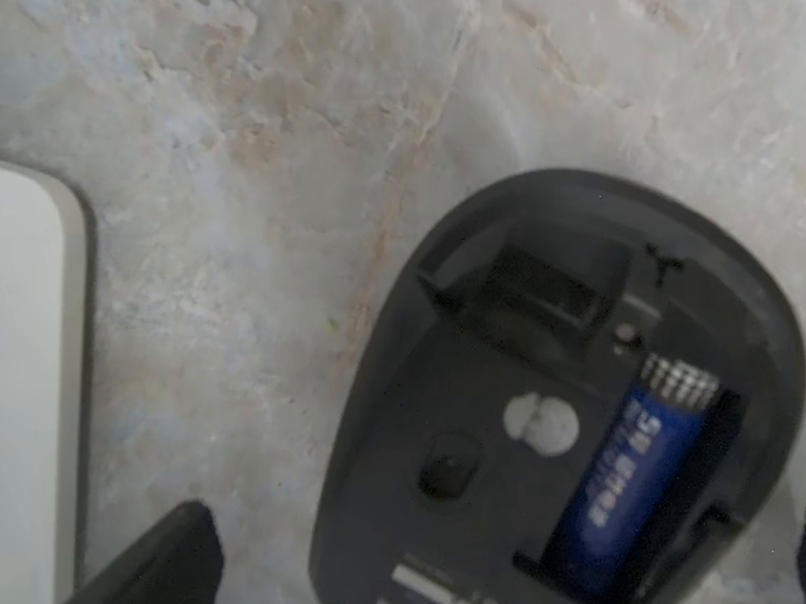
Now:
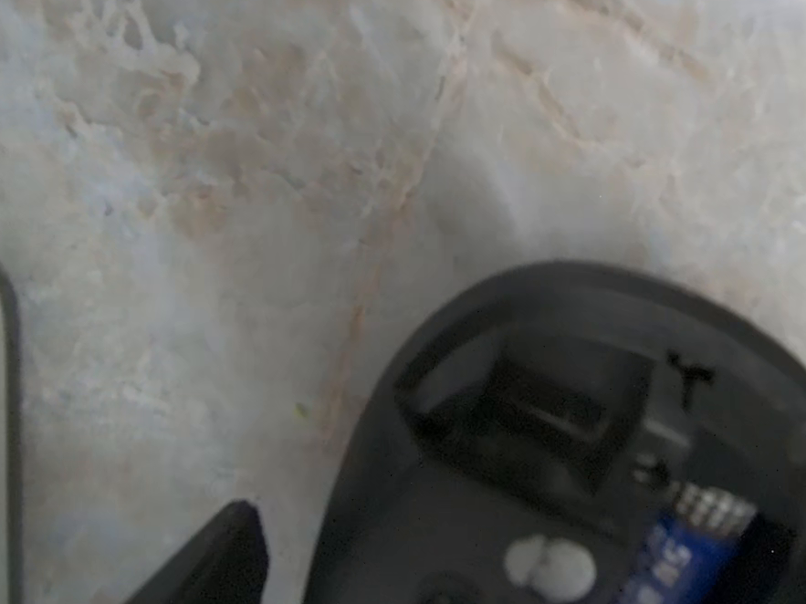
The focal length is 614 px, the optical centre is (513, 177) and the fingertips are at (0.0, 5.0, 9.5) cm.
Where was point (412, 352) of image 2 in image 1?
[432, 241]
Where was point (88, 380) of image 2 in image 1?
[152, 293]
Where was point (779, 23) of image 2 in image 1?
out of view
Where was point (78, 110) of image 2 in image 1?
[155, 58]
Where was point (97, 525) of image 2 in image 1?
[154, 423]
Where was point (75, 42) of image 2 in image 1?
out of view
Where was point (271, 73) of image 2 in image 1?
[316, 26]
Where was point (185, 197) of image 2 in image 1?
[241, 133]
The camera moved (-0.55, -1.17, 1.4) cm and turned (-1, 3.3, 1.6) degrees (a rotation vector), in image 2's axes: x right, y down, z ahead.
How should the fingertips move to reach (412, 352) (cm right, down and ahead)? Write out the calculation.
Match in image 1: (432, 241)
Lens distortion: small
Without the rotation = (432, 241) rotated by (1, -3.3, -1.6) degrees = (398, 233)
Shift in y = 233 − 352 = -119 px
Pixels from centre = 233 − 177 = 56 px
Depth = (focal length × move down − pixels from centre × move ahead) ÷ shift = (614 × (-1.17) − 56 × 1.4) ÷ (-119) = (-718.38 − 78.4) ÷ (-119) = -796.78 ÷ (-119) = 6.7 cm
Right of the camera = (x − centre x) × depth ÷ focal length = (412 − 513) × 6.7 ÷ 614 = -1.1 cm
Down from the camera = (y − centre y) × depth ÷ focal length = (352 − 177) × 6.7 ÷ 614 = 1.9 cm
Offset = (right, down, depth) − fingertips = (-1.1, 1.9, 6.7) − (0.0, 5.0, 9.5) = (-1.1, -3.1, -2.8) cm
Between the fingers? no
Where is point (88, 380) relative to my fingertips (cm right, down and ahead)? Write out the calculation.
Match in image 1: (152, 293)
Lens distortion: small
Without the rotation = (152, 293) rotated by (1, -3.3, -1.6) degrees = (107, 297)
Shift in y = 297 − 380 = -83 px
Pixels from centre = 297 − 177 = 120 px
Depth = (focal length × move down − pixels from centre × move ahead) ÷ shift = (614 × (-1.17) − 120 × 1.4) ÷ (-83) = (-718.38 − 168) ÷ (-83) = -886.38 ÷ (-83) = 10.7 cm
Right of the camera ≈ -7.4 cm
Down from the camera ≈ 3.3 cm
Offset = (right, down, depth) − fingertips = (-7.4, 3.3, 10.7) − (0.0, 5.0, 9.5) = (-7.4, -1.7, 1.2) cm
Between the fingers? no
